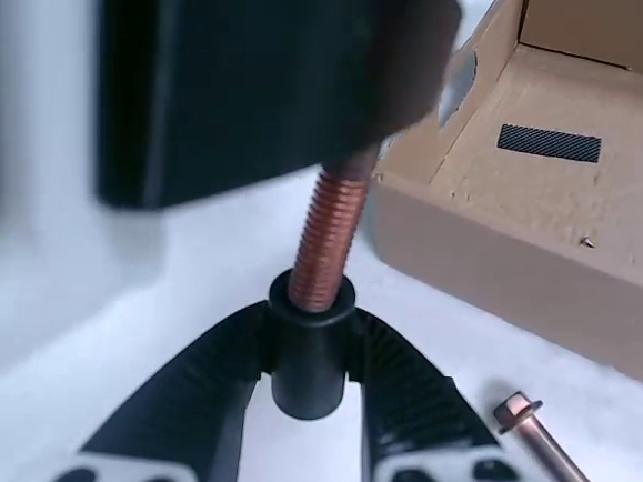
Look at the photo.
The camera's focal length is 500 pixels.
Operator: what is distance of the spot at pixel (330, 328) to the camera
A. 11.7 centimetres
B. 6.3 centimetres
C. 21.7 centimetres
Robot: A.
Operator: What is the depth value of the spot at pixel (297, 435)?
A. 5.3 centimetres
B. 21.0 centimetres
C. 13.3 centimetres
D. 8.4 centimetres
Robot: B.
Operator: Tell me the distance from the viewpoint to the spot at pixel (413, 253).
A. 13.7 centimetres
B. 22.7 centimetres
Robot: B.
Operator: Tell me how far into the scene the spot at pixel (466, 249) sits, measured from the camera.
A. 10.7 centimetres
B. 37.5 centimetres
C. 20.1 centimetres
Robot: C.
Operator: What is the direct line distance between the spot at pixel (413, 253) and the spot at pixel (297, 435)?
A. 14.5 centimetres
B. 9.4 centimetres
Robot: B.
